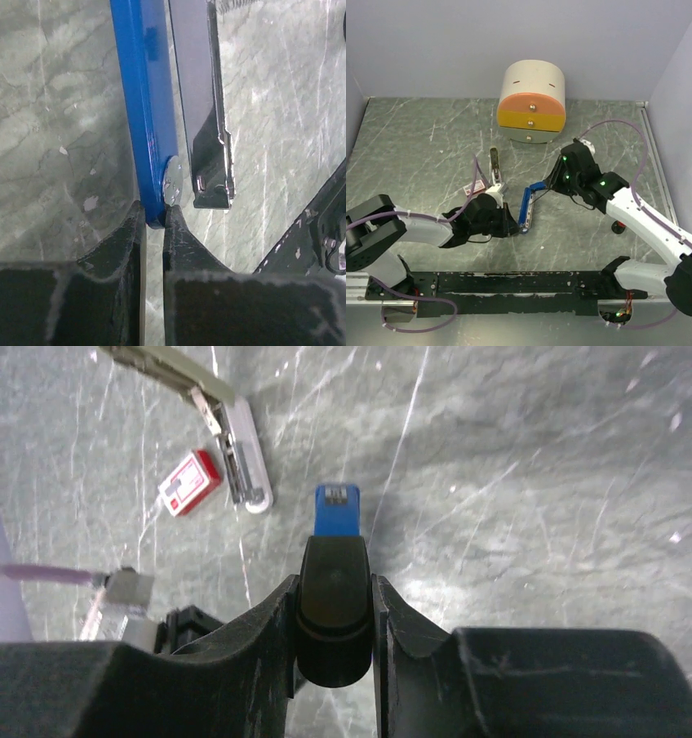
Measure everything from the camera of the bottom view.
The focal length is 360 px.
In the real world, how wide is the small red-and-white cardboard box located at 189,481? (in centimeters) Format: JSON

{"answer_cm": 4.1}

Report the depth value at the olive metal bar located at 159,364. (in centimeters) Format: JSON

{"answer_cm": 25.2}

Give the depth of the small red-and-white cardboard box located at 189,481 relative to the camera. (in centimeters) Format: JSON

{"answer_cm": 35.1}

